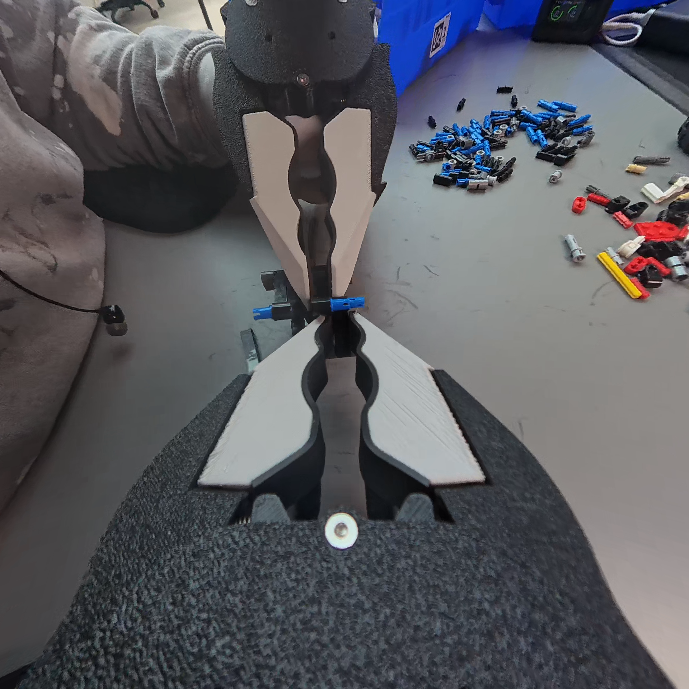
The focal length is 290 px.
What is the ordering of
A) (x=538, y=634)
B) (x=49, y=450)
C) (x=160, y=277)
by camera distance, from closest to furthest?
(x=538, y=634)
(x=49, y=450)
(x=160, y=277)

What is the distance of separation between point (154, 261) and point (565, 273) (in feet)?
1.082

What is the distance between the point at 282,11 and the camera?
13.9 cm

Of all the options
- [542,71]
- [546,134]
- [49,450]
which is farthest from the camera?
[542,71]

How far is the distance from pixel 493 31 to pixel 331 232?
0.516 metres

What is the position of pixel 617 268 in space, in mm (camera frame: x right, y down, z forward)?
(184, -51, 196)

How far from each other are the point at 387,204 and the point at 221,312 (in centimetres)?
17.1

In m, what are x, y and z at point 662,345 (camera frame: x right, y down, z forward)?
(0.190, 0.001, 0.172)

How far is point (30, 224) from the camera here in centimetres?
19.6

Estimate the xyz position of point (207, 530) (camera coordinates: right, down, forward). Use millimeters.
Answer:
(-26, 35, 55)

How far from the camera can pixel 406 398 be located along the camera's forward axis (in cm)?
8.5

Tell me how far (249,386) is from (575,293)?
219 mm

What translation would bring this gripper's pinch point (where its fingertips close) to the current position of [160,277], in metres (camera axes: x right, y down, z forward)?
(-0.157, -0.043, 0.093)

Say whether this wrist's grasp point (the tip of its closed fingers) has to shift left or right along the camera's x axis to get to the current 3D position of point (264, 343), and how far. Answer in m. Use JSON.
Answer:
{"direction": "left", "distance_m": 0.056}

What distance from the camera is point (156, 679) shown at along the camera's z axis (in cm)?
3.7

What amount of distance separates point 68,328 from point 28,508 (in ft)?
0.370

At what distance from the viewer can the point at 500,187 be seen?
255 mm

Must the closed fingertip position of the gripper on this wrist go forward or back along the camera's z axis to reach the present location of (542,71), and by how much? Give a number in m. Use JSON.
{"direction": "forward", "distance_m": 0.192}

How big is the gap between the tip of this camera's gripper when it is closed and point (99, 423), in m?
0.175

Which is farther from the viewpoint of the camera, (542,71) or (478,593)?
(542,71)

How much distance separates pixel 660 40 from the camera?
336 mm

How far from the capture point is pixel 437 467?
67 mm

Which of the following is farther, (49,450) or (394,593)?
(49,450)

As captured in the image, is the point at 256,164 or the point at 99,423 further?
the point at 99,423

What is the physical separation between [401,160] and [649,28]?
0.356 m

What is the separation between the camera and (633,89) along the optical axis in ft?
1.005

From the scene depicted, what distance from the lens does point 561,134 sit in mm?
275
